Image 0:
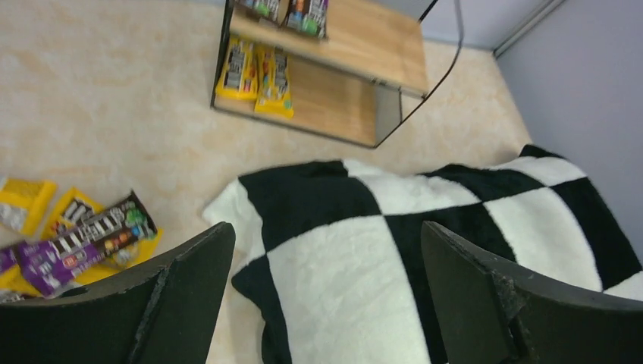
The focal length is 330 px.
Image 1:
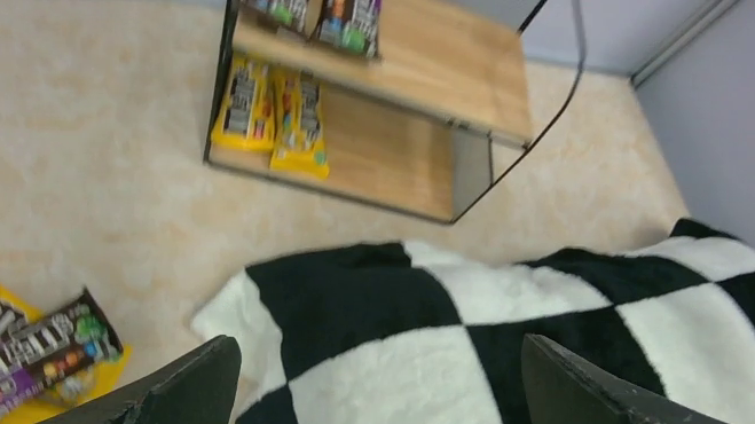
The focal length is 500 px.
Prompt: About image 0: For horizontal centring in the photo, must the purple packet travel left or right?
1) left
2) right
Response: 2)

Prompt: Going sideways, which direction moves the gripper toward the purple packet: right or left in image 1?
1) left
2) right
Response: 1)

